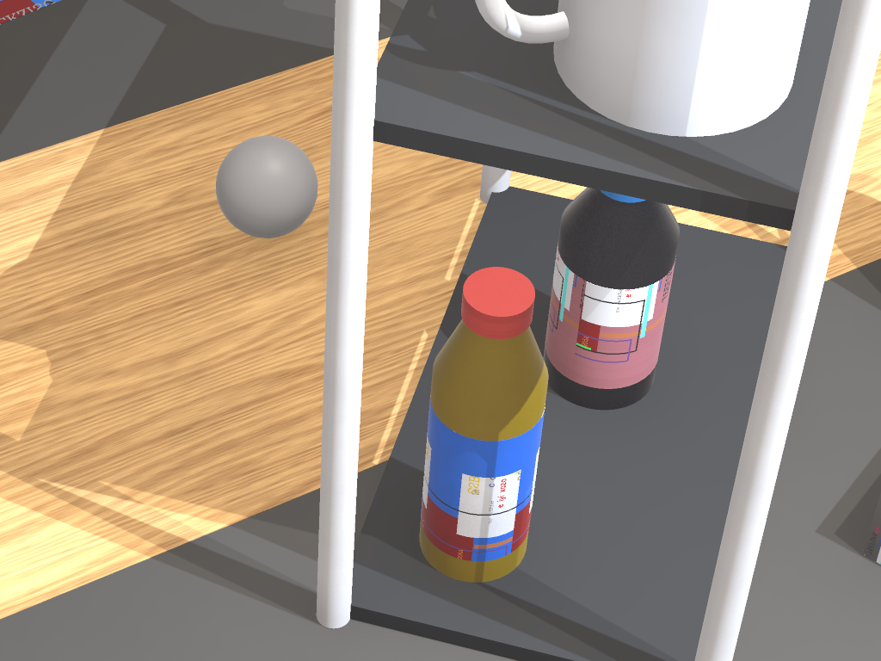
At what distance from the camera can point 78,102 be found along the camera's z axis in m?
1.269

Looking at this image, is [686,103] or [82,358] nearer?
[686,103]

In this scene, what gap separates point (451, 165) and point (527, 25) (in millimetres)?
432

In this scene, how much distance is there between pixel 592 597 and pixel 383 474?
0.390 feet

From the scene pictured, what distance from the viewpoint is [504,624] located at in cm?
100.8

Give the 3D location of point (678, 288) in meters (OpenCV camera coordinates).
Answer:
(0.124, -0.022, 1.173)

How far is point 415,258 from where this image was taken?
1.192m

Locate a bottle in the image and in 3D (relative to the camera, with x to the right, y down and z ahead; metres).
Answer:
(609,298), at (0.079, -0.015, 1.054)

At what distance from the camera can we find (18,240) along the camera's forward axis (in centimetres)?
118.4

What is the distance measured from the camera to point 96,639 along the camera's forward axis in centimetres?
100.2

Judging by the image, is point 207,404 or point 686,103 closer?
point 686,103

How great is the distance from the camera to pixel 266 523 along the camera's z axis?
3.463 ft

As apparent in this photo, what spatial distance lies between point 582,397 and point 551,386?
0.019m

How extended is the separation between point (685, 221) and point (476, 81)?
0.410m

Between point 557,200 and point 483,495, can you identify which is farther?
point 557,200

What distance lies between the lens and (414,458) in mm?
1077

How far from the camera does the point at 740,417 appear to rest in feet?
3.637

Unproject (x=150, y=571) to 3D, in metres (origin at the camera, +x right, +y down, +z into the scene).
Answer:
(-0.133, 0.111, 1.031)
